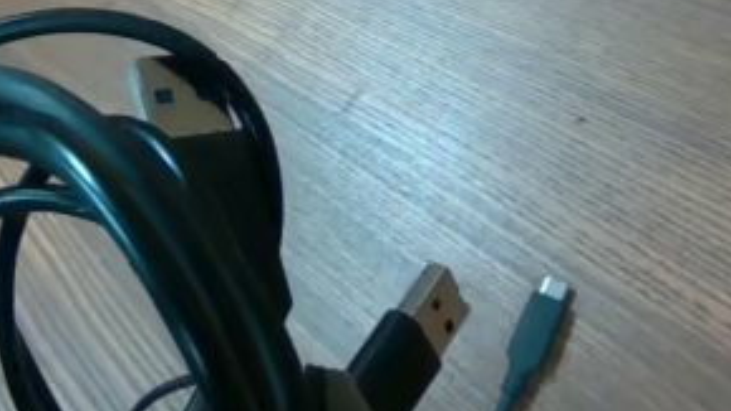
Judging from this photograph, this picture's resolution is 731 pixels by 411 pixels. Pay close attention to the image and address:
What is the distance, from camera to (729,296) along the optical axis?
0.262m

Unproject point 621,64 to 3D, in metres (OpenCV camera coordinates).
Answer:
(0.093, -0.052, 0.305)

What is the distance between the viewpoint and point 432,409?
0.291 m

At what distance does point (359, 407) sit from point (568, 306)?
209mm

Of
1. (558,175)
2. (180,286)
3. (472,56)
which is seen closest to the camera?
(180,286)

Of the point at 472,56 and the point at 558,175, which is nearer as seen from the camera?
the point at 558,175

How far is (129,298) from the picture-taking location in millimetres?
372

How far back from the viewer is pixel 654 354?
266 mm

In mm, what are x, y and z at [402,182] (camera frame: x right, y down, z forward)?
(14, -10, 328)

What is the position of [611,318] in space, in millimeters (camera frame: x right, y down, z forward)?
(78, 35, 275)

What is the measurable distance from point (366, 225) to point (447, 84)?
0.218 feet

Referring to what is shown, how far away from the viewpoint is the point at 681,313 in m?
0.266

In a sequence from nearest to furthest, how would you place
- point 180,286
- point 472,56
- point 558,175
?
point 180,286
point 558,175
point 472,56

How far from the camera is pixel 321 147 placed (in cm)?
35.3

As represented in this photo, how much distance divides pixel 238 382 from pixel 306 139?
28.1cm

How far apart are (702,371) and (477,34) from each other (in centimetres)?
15.3

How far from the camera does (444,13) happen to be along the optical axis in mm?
349

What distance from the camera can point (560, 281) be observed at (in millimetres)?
287

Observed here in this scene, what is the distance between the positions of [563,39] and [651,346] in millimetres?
120

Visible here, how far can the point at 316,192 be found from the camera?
34.6 centimetres

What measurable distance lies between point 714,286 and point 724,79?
0.236ft
